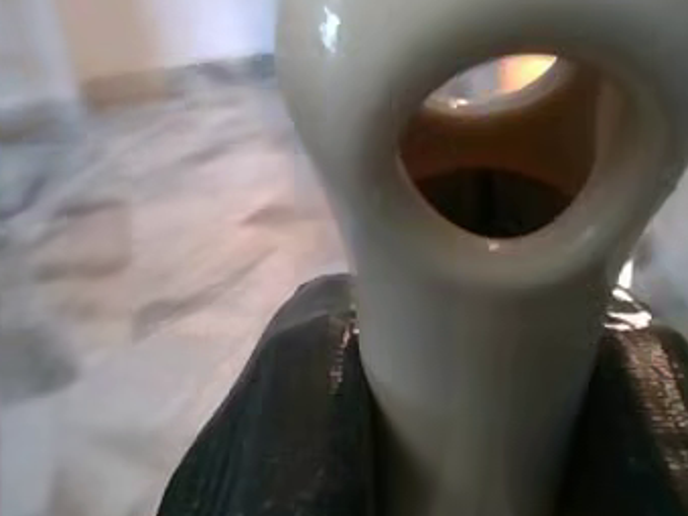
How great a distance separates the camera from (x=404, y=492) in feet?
0.25

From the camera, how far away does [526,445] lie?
0.07m

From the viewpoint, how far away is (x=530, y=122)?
0.06 meters

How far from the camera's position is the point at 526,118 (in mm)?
64

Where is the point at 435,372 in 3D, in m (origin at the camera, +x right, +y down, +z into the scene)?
(0.008, 0.009, 0.067)

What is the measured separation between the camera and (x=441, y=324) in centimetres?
6.3

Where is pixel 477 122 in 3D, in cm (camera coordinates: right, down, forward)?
(1.1, -1.1, 6.6)

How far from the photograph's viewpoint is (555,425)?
0.07 metres

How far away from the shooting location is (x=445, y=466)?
0.241ft

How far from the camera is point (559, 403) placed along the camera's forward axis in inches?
2.68

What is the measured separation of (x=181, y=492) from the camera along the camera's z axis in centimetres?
7.1

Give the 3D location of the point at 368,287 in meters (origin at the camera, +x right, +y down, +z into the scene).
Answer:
(0.002, 0.002, 0.066)
